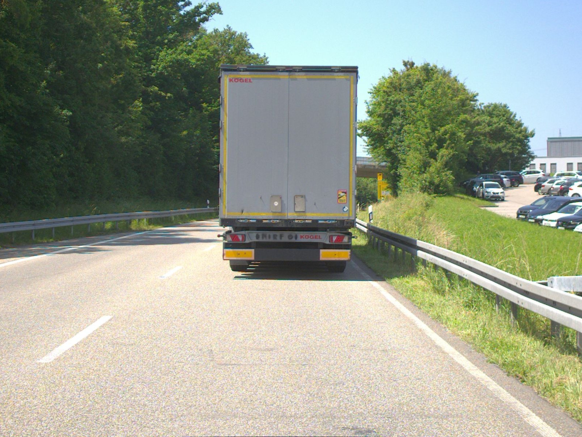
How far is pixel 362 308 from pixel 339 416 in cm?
854

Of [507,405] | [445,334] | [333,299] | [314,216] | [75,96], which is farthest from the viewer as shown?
[75,96]

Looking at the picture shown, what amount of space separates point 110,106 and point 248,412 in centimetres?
6464

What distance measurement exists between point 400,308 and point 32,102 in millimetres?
35595

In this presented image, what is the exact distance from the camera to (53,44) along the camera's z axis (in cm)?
6120

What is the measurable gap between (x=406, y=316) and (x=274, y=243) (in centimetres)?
736

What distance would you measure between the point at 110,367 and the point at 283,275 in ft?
45.0

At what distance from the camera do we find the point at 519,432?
8331 millimetres

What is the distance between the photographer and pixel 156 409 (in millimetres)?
9042

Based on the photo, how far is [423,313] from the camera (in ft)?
55.9

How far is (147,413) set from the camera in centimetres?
890

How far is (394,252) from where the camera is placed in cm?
3305

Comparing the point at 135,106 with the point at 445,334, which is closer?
the point at 445,334

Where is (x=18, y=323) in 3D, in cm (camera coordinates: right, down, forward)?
(-330, 125, 1501)

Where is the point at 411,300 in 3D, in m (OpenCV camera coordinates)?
(1.83, 1.23, 18.97)

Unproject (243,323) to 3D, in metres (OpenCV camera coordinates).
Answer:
(-0.59, 1.28, 15.35)

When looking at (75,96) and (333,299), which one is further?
(75,96)

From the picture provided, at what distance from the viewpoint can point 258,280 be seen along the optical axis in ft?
75.6

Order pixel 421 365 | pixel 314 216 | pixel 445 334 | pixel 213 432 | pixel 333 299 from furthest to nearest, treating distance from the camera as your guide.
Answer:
pixel 314 216
pixel 333 299
pixel 445 334
pixel 421 365
pixel 213 432

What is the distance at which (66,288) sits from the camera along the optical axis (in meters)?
20.2

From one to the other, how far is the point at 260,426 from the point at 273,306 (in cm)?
924

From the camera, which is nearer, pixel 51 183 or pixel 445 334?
pixel 445 334

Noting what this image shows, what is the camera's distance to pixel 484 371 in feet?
37.0
